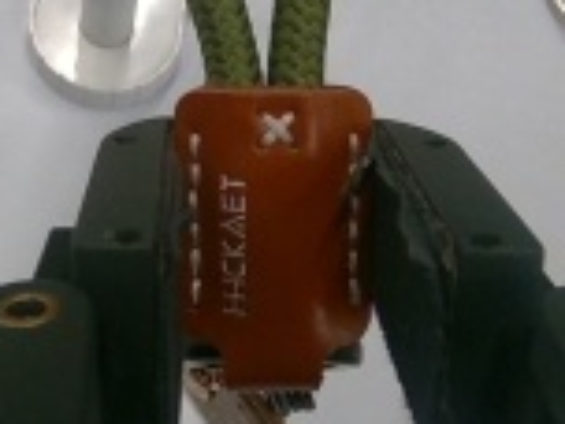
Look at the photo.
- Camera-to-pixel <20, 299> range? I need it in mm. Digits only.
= 74
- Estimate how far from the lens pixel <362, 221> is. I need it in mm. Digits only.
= 98
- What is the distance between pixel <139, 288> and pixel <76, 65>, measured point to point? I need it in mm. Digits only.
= 234
